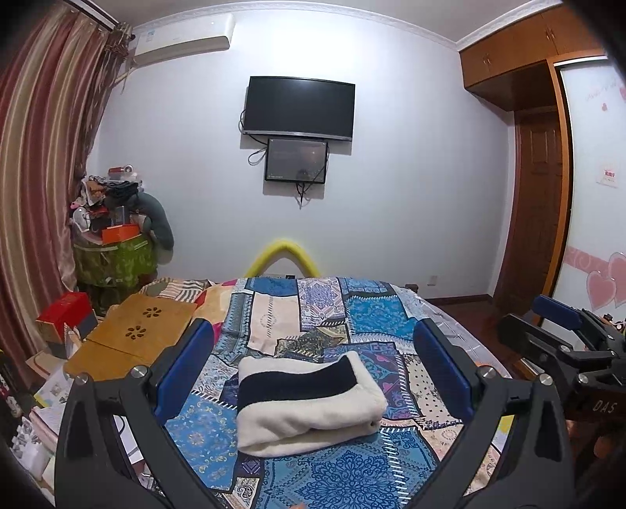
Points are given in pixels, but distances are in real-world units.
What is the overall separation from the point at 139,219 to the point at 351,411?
164.2cm

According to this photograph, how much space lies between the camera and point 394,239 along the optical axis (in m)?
1.783

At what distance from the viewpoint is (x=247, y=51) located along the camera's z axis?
1.261 metres

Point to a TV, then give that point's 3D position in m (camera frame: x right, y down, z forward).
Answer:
(299, 107), at (-0.093, -0.950, 1.380)

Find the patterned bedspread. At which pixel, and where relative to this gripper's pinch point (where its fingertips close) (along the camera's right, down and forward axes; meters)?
[313,313], offset (-0.001, 0.174, 0.680)

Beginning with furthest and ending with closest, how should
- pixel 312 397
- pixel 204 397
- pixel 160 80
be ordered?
pixel 160 80 → pixel 204 397 → pixel 312 397

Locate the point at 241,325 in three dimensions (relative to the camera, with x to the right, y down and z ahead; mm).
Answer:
(-226, 229, 714)

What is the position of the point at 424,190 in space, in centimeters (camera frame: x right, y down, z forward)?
(86.6, -48.6, 170.5)

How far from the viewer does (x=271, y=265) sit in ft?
5.606

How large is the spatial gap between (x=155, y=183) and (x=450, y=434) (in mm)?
2000

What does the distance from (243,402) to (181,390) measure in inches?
11.81

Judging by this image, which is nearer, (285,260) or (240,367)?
(240,367)

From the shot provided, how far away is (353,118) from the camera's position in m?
1.441

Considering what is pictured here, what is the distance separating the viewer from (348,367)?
1.247ft

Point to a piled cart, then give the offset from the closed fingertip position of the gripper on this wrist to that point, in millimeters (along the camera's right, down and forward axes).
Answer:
(113, 242), offset (-1212, -93, 956)

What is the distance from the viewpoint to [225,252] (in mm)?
1654

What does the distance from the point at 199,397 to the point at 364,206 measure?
156.2cm

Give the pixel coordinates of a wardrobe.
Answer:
[587,195]

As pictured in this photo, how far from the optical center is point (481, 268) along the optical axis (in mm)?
1993

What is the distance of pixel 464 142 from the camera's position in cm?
162.6

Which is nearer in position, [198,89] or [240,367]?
[240,367]

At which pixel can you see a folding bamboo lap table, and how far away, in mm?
(133, 336), 577 mm
